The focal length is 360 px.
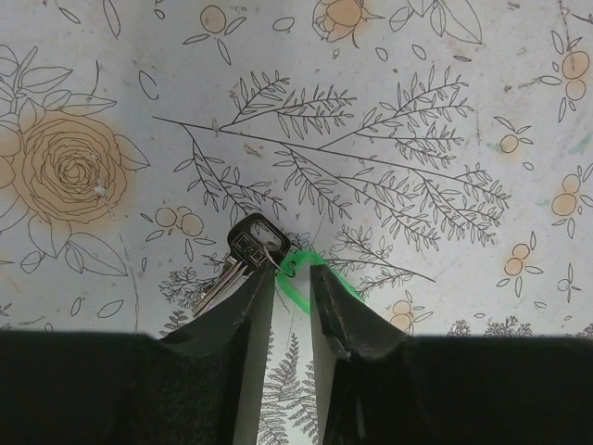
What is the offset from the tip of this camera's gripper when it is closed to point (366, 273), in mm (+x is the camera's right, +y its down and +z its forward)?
(34, 2, 13)

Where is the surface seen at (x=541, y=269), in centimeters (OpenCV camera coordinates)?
(11.9, 2.1, 17.5)

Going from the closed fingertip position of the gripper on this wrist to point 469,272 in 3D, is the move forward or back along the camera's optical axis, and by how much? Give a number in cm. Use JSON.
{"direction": "forward", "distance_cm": 2.0}

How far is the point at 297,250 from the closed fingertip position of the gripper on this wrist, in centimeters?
1.1

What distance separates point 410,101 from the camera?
147mm

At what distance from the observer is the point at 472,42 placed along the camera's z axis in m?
0.144

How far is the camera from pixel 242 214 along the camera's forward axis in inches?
5.81

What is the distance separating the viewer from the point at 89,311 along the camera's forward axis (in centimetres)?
14.8

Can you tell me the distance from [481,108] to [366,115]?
0.166 feet

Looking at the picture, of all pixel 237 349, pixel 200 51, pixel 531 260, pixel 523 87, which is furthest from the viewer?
pixel 531 260

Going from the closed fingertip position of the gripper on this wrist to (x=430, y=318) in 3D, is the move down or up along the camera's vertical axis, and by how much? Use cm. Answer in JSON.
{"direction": "down", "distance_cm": 2.5}

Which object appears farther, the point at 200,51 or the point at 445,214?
the point at 445,214

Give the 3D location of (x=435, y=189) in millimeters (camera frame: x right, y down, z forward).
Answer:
(60, -16, 157)

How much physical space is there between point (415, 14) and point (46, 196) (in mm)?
158

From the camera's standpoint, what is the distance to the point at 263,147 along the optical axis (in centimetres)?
14.3

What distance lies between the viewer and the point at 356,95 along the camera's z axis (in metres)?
0.143

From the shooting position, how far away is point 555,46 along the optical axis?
150mm

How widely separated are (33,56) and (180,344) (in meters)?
0.122

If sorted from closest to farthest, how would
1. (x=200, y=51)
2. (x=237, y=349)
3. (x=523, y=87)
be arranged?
(x=237, y=349)
(x=200, y=51)
(x=523, y=87)

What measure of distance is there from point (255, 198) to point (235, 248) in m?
0.022

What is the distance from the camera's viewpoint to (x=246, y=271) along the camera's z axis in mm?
153

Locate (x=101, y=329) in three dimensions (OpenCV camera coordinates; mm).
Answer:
(-83, 43, 151)

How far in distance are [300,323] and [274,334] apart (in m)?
0.013

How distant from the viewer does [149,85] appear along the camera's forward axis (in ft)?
0.432

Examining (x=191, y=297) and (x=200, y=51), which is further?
(x=191, y=297)

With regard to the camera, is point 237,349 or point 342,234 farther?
point 342,234

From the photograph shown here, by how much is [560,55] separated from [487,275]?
3.95 inches
